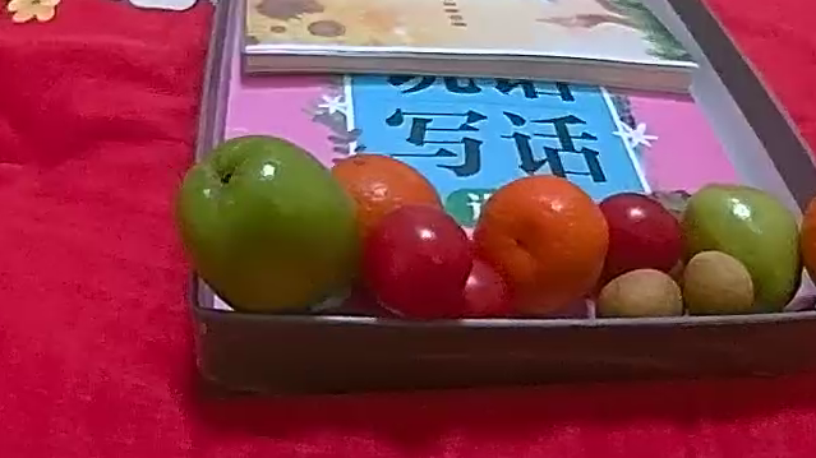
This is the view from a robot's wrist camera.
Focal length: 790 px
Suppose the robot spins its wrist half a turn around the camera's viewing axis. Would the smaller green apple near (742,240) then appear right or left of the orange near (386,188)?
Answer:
left
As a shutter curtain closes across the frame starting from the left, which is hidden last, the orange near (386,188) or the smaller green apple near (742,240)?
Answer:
the smaller green apple
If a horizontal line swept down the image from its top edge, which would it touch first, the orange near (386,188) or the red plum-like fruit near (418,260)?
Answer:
the orange
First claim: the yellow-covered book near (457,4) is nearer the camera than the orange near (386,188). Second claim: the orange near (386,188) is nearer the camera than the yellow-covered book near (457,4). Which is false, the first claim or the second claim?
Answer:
the first claim
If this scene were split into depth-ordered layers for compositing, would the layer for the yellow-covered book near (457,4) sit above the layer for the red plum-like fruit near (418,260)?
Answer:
no
